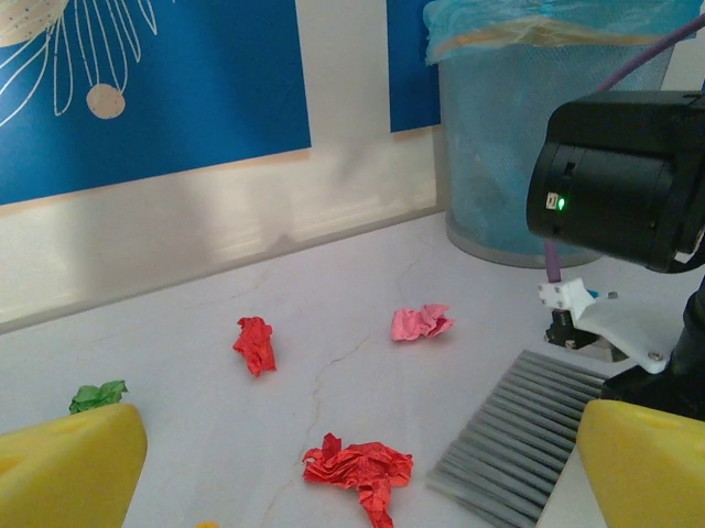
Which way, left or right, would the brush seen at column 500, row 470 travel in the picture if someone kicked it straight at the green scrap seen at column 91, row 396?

left

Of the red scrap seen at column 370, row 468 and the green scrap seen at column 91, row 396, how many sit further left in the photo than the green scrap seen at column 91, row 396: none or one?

none

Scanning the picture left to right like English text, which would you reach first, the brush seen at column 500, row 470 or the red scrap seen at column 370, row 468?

the red scrap

